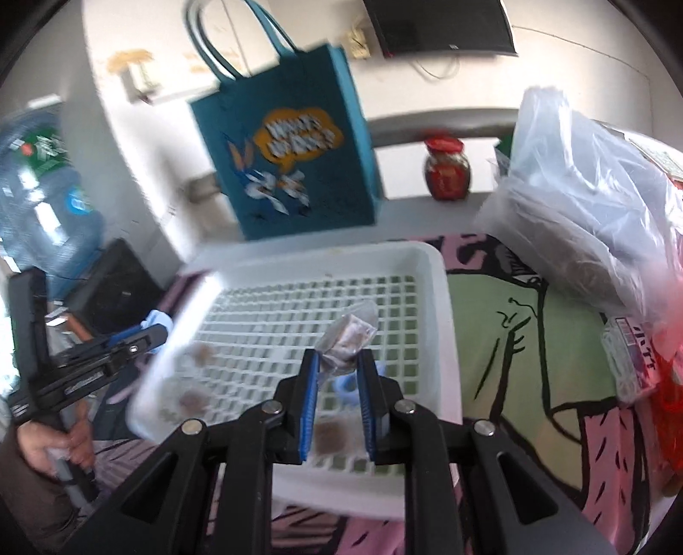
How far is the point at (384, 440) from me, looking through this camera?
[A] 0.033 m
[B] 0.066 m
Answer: B
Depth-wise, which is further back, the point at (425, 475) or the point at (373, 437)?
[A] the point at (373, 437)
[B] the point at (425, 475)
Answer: A
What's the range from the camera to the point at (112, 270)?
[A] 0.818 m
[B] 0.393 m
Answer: B
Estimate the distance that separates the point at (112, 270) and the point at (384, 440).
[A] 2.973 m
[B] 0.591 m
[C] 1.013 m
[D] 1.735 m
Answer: B
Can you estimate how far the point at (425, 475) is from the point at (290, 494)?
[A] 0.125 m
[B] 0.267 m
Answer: A
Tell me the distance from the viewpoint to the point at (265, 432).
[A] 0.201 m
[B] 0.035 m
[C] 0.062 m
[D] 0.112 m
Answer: C
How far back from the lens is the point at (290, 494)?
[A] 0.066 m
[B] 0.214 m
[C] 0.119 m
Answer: C
